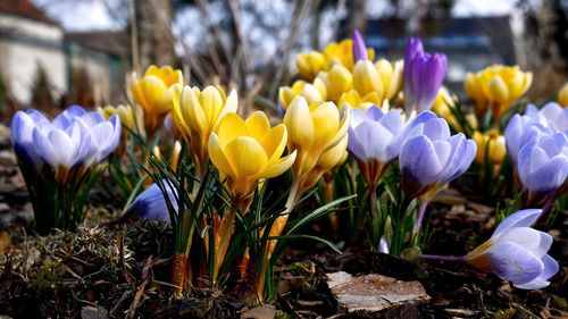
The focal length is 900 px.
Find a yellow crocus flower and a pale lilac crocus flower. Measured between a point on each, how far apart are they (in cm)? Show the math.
Yellow crocus flower: pixel (312, 133), depth ~ 40.4 cm
Pale lilac crocus flower: pixel (514, 252), depth ~ 42.1 cm
Offset in the image plane ~ 10.9 cm
Depth offset = 42.1 - 40.4 = 1.7 cm
Distance = sqrt(offset in the image plane**2 + depth offset**2) = sqrt(10.9**2 + 1.7**2) = 11.0 cm
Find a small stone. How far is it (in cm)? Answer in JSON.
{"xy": [374, 292], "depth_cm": 44.4}
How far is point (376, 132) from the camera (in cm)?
44.5
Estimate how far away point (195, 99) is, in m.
0.40
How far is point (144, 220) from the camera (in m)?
0.46
